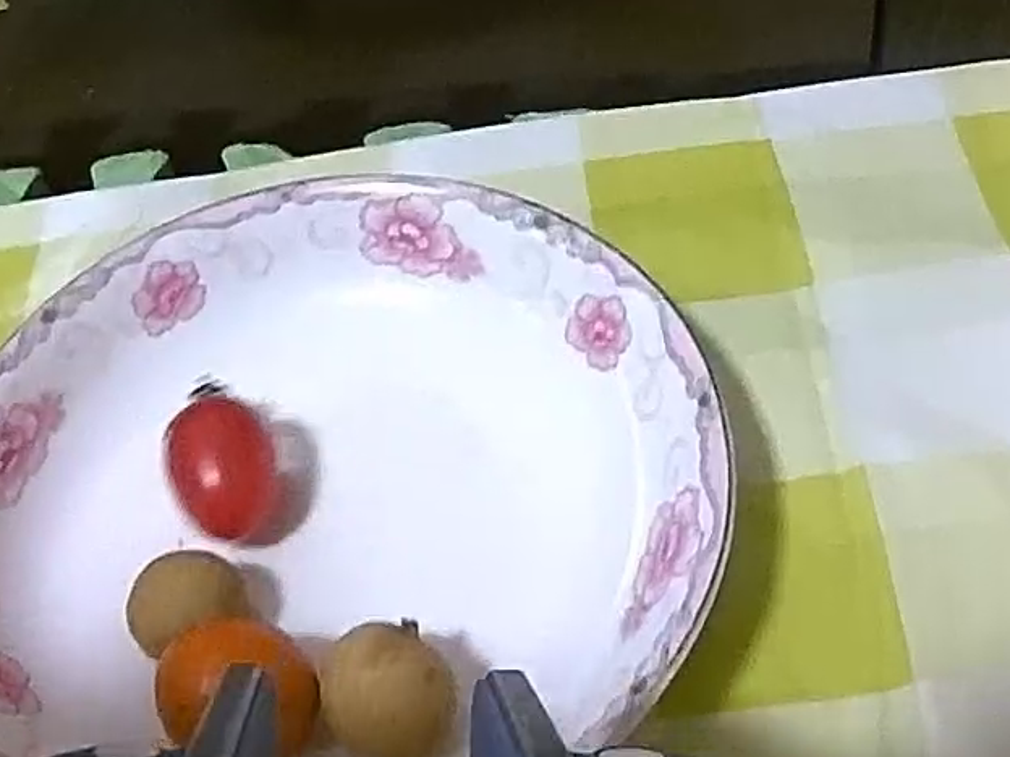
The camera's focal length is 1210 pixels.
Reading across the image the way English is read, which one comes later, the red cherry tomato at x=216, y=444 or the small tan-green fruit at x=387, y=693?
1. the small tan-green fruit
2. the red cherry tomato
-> 1
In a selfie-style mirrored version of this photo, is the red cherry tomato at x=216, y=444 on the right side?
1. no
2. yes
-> 2
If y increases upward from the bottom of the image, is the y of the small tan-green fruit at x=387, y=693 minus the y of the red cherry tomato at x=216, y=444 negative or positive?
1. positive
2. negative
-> 2
